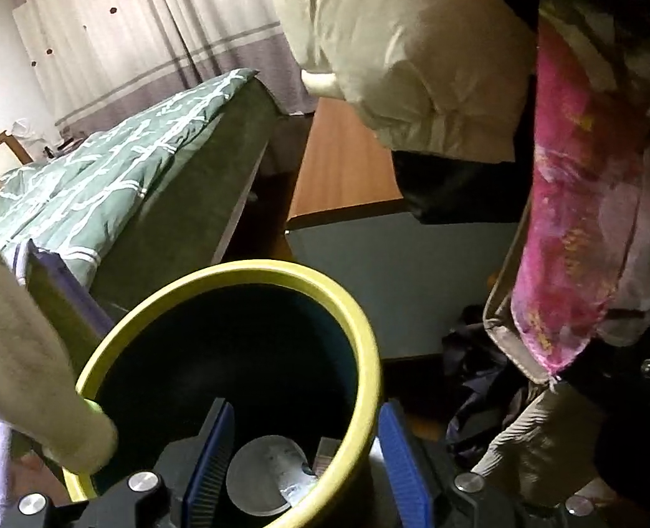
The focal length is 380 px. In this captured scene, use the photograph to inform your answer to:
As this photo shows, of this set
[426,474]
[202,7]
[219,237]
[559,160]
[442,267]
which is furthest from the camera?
[202,7]

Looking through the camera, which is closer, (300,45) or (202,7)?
(300,45)

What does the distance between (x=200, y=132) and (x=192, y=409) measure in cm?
120.5

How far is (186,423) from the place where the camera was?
0.328 m

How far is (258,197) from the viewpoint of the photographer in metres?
2.025

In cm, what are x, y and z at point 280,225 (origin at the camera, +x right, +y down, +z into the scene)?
(-20.6, -18.1, 176.3)

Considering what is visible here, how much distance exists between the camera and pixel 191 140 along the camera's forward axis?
1.246 meters

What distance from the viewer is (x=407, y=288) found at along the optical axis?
64.8cm

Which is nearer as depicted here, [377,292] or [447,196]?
[447,196]

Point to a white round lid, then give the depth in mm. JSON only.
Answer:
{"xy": [268, 475], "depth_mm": 353}

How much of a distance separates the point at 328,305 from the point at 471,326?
1.514 feet

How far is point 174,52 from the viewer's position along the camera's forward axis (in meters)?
2.502

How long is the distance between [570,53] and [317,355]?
0.916ft

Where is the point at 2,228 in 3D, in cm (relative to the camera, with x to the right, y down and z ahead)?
(-153.3, -23.5, 135.6)

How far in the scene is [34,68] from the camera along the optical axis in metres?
2.415

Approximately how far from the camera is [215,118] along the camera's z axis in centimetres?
143.0

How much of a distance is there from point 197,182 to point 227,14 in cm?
198.4

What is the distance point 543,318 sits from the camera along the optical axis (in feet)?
0.509
